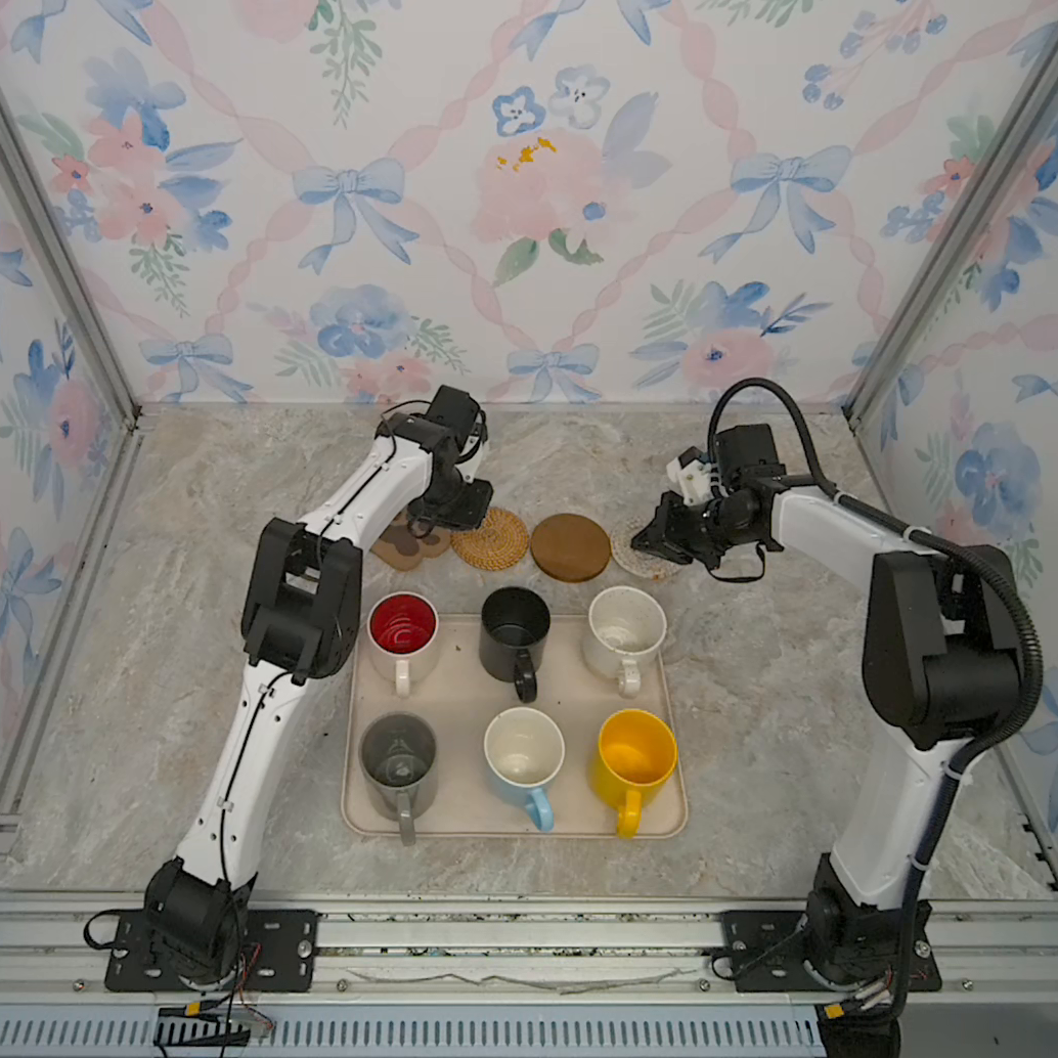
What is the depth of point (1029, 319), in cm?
90.9
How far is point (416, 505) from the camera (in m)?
1.004
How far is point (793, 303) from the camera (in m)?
1.119
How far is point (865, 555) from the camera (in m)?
0.609
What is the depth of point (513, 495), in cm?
112.7
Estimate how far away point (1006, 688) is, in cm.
53.5
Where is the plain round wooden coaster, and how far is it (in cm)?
(568, 547), 105.9 cm
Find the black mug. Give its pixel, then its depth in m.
(514, 628), 0.963 m
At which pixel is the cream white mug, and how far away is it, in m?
(627, 629), 0.961 m
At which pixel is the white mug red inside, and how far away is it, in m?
(402, 629), 0.953 m
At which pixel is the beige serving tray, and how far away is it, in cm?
(457, 700), 92.4 cm
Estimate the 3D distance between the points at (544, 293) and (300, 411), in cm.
42.8
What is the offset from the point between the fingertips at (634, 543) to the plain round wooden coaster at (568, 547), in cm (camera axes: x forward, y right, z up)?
5.8, -7.8, -1.0
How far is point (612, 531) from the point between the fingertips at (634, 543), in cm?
8.0
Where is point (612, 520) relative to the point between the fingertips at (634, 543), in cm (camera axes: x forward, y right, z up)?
9.5, -0.9, 2.7
